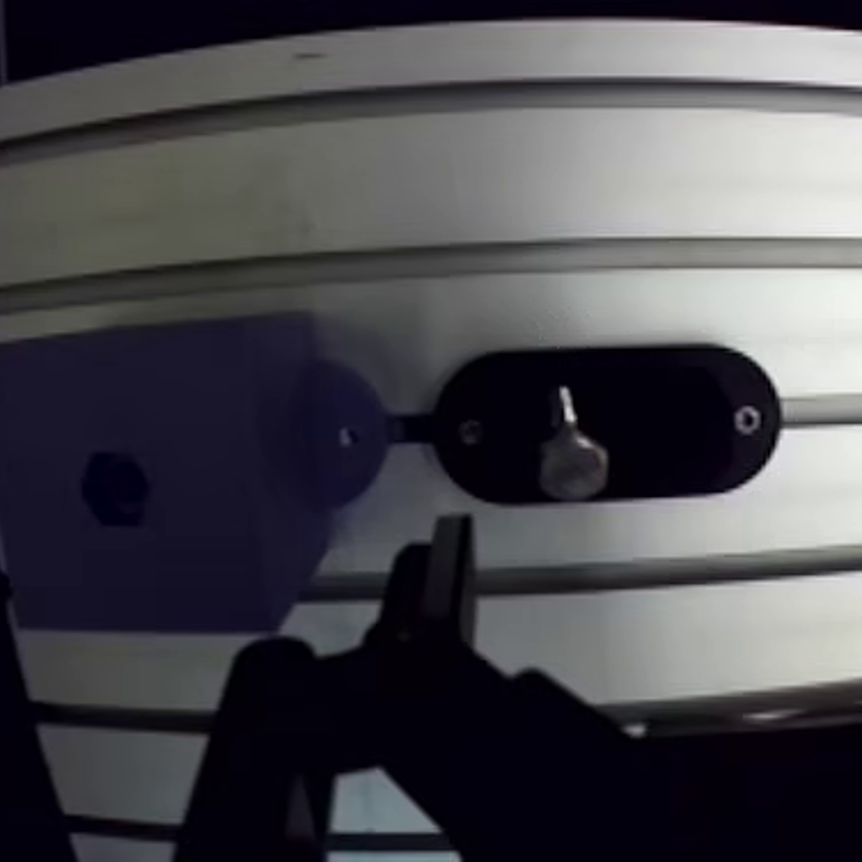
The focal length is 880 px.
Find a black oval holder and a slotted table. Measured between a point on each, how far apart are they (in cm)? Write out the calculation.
Black oval holder: pixel (707, 425), depth ≈ 25.5 cm
Slotted table: pixel (707, 170), depth ≈ 25.6 cm
Offset in the image plane ≈ 7.8 cm
Depth offset = 25.6 - 25.5 = 0.1 cm
Straight-line distance = sqrt(offset in the image plane^2 + depth offset^2) = sqrt(7.8^2 + 0.1^2) = 7.8 cm
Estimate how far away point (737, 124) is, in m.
0.253
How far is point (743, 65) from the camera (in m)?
0.250
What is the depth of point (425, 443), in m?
0.268
